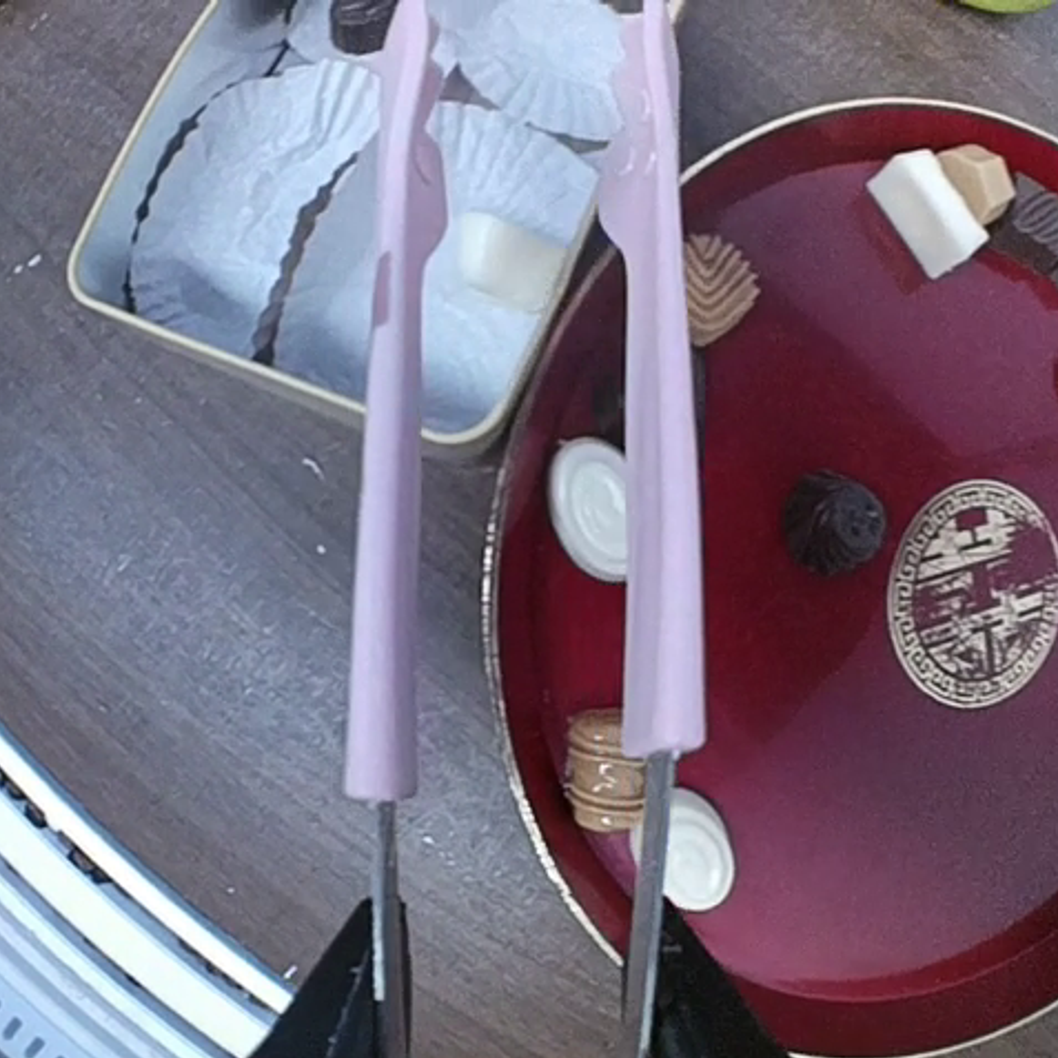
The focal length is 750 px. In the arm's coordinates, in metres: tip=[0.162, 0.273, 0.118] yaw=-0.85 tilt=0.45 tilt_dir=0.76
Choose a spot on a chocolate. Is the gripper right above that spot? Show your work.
Chocolate: pixel (835, 520)
Spot straight below the gripper: (521, 763)
Offset right in the image ≈ 0.082 m
Offset up in the image ≈ 0.057 m
Image right, in the arm's axes = (cos(yaw), sin(yaw)) = (cos(-0.85), sin(-0.85)) = (0.660, -0.751)
Image up, in the arm's axes = (-sin(yaw), cos(yaw)) = (0.751, 0.660)
Move = offset right × image right + offset up × image up = 0.082 × (0.660, -0.751) + 0.057 × (0.751, 0.660) = (0.097, -0.024) m
Target = tip + move = (0.162, 0.273) + (0.097, -0.024) = (0.259, 0.249) m
Distance to move = √(0.097² + (-0.024)²) = 0.100 m
Lined up (within 0.02 m)? 0.100 ≥ 0.02, so no
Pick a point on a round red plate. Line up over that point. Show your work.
Round red plate: pixel (952, 852)
Spot straight below the gripper: (521, 763)
Offset right in the image ≈ 0.141 m
Offset up in the image ≈ -0.052 m
Image right, in the arm's axes = (cos(yaw), sin(yaw)) = (cos(-0.85), sin(-0.85)) = (0.660, -0.751)
Image up, in the arm's axes = (-sin(yaw), cos(yaw)) = (0.751, 0.660)
Move = offset right × image right + offset up × image up = 0.141 × (0.660, -0.751) + (-0.052) × (0.751, 0.660) = (0.054, -0.140) m
Target = tip + move = (0.162, 0.273) + (0.054, -0.140) = (0.216, 0.133) m
Distance to move = √(0.054² + (-0.140)²) = 0.150 m
Lined up to begin with (within 0.02 m)? 0.150 ≥ 0.02, so no
